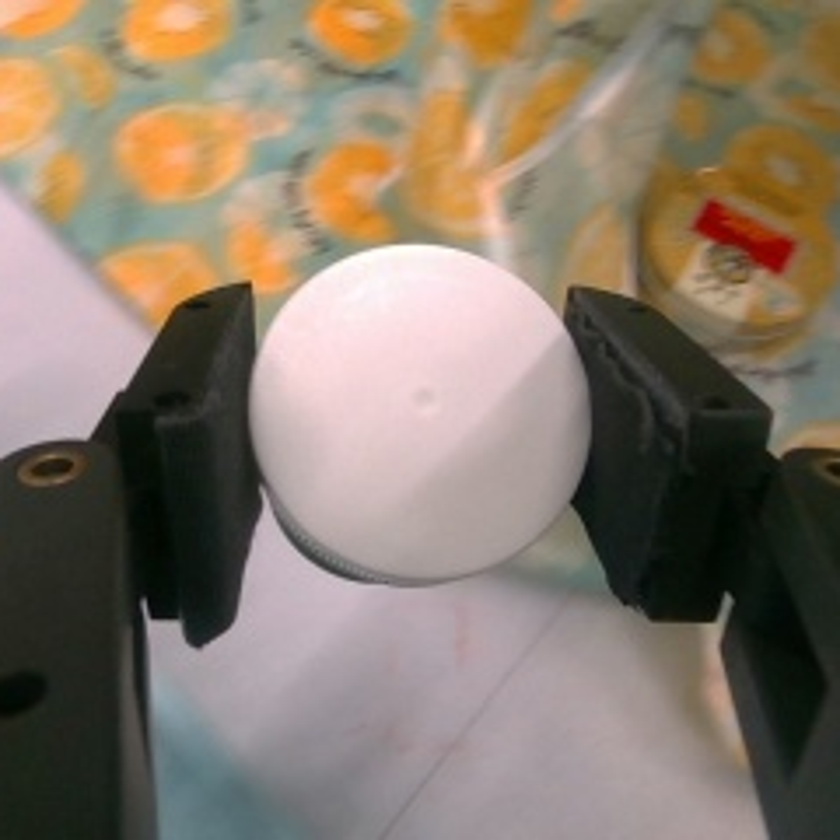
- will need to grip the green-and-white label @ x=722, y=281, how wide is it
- 3.8 cm
